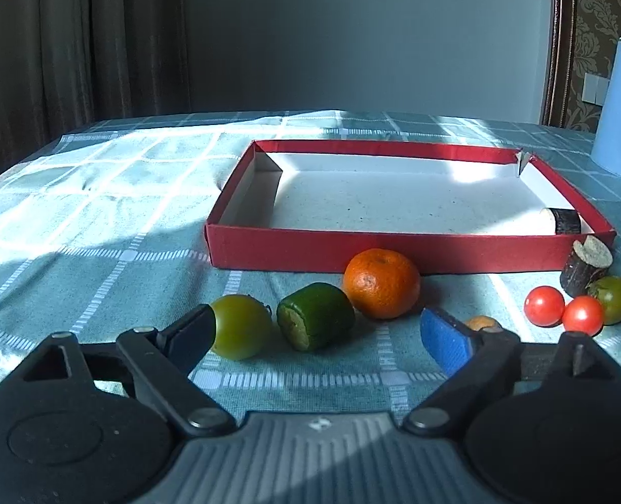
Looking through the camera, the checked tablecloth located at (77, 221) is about 30.4 centimetres away.
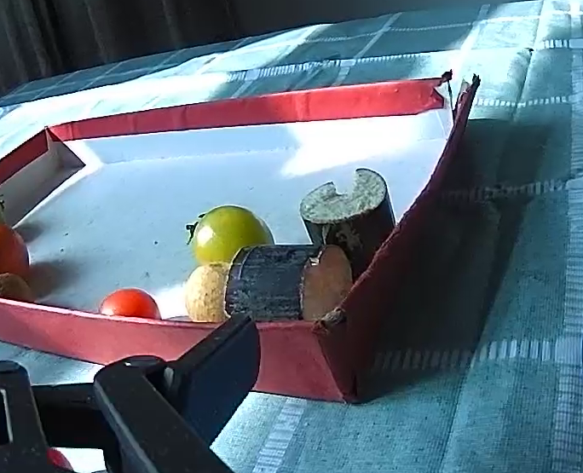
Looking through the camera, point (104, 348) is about 24.1 centimetres away.
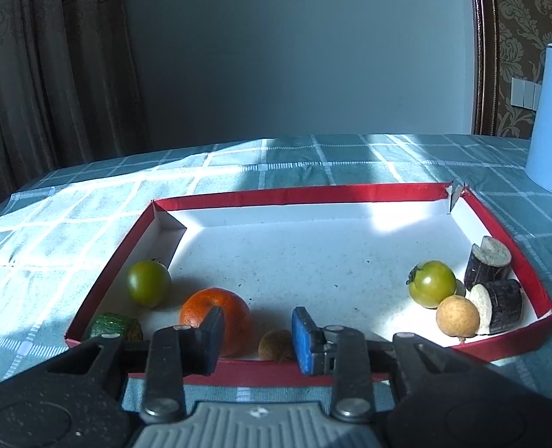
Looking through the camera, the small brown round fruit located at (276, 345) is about 16.7 centimetres away.
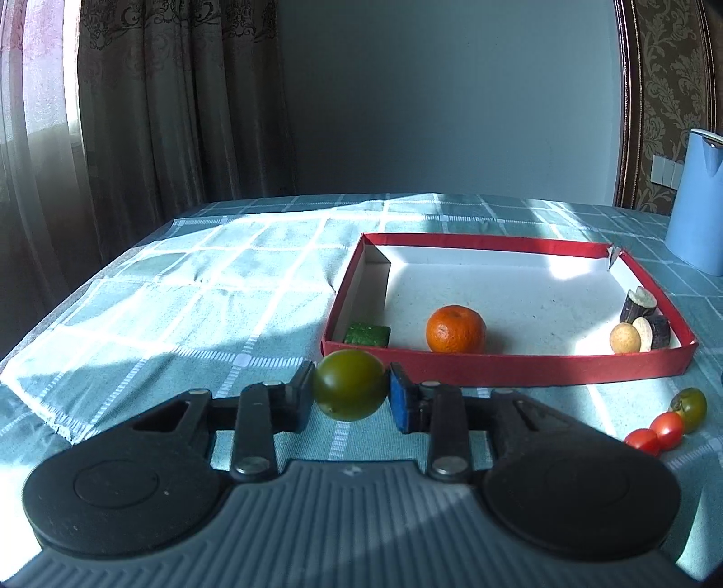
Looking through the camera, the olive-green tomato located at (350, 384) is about 12.4 centimetres away.
